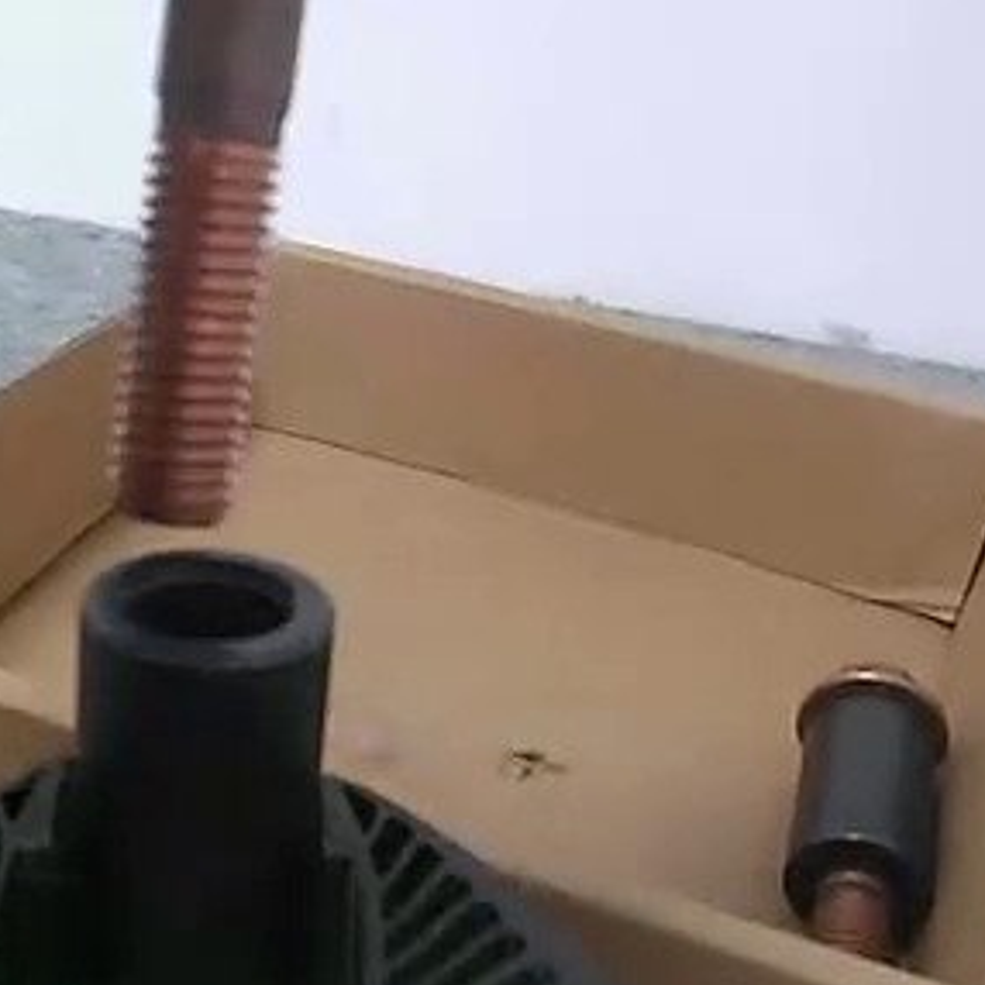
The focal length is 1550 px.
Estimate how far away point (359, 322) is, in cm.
30.0
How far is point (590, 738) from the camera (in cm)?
23.9
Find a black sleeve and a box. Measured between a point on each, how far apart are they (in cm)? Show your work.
Black sleeve: at (204, 769), depth ≈ 10.6 cm
Box: at (669, 972), depth ≈ 15.1 cm
Offset in the image plane ≈ 5.1 cm
Depth offset = 15.1 - 10.6 = 4.5 cm
Straight-line distance = √(offset in the image plane² + depth offset²) = √(5.1² + 4.5²) = 6.8 cm
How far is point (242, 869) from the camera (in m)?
0.110
